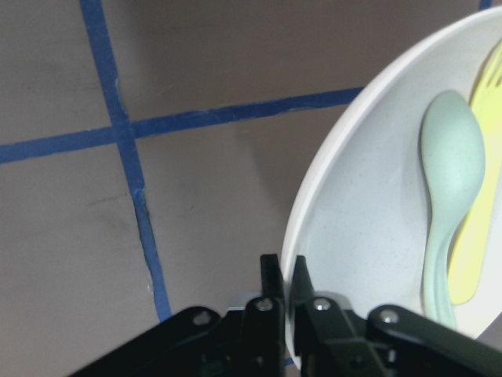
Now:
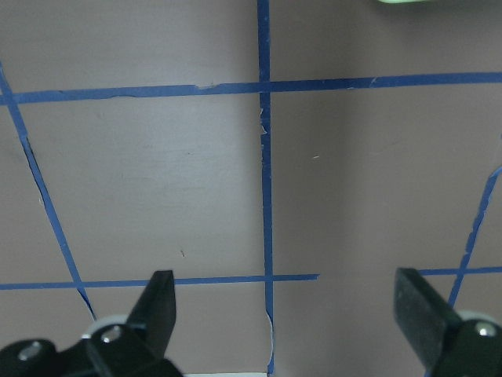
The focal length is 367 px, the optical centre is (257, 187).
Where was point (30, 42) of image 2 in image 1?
[169, 35]
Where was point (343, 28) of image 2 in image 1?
out of view
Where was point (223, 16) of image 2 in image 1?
out of view
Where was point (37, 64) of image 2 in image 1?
[176, 70]
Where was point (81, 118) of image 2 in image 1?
[231, 150]
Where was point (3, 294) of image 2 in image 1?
out of view
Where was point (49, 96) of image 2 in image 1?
[188, 120]
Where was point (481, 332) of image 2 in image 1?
on the gripper
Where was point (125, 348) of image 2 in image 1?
on the gripper
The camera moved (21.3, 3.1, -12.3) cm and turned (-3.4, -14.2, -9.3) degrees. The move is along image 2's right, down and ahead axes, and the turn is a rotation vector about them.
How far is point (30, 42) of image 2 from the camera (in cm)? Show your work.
Match in image 1: (169, 35)
Lens distortion: small
With the camera's turn undone = (169, 35) rotated by (3.4, 14.2, 9.3) degrees = (288, 7)
Shift in x = 288 - 30 = 258 px
Pixels from centre = 288 - 257 = 31 px
Depth = (focal length * move right - pixels from centre * move ahead) / shift = (367 * 21.3 - 31 * (-12.3)) / 258 = (7817.1 - (-381.3)) / 258 = 8198.4 / 258 = 31.8 cm
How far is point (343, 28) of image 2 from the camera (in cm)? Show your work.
Match in image 1: out of view, so can't triangulate
Depth: about 31.3 cm
